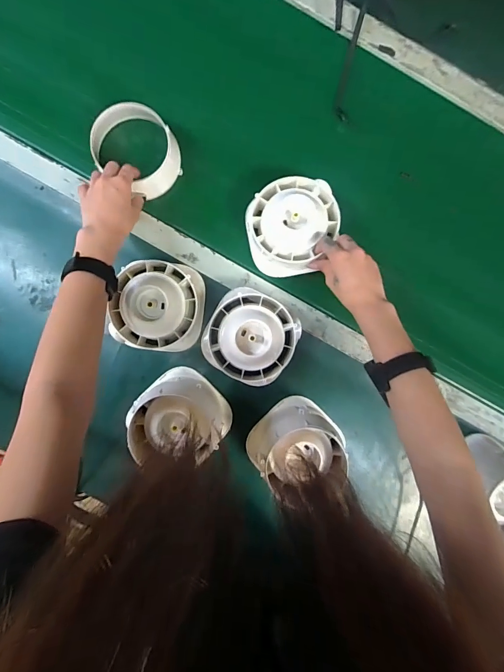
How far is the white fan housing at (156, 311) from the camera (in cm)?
52.8
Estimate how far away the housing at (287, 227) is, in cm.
53.9
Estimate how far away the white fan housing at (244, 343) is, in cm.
53.6
